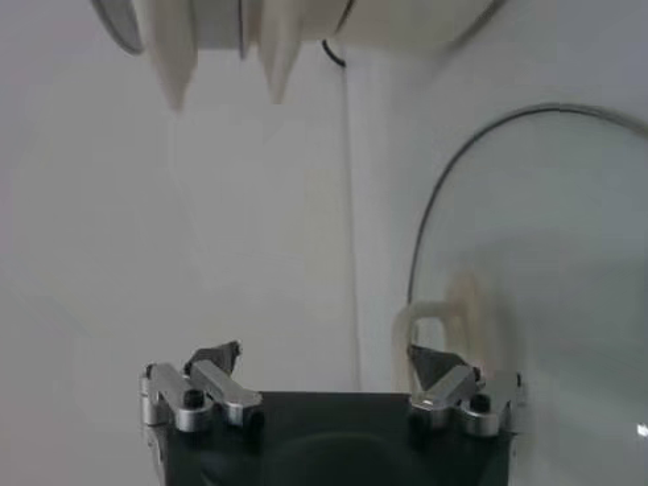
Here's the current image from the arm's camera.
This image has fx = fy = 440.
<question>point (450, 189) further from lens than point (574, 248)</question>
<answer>yep</answer>
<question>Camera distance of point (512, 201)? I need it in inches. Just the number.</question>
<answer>9.6</answer>
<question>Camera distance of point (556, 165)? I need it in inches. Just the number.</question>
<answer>8.3</answer>
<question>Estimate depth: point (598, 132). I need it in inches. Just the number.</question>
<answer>7.4</answer>
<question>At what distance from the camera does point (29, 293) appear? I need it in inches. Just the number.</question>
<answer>19.9</answer>
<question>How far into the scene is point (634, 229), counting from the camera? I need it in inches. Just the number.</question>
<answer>6.8</answer>
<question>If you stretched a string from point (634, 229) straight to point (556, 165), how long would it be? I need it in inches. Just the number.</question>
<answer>2.0</answer>
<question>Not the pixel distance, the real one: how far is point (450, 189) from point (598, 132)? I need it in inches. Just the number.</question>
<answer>4.9</answer>
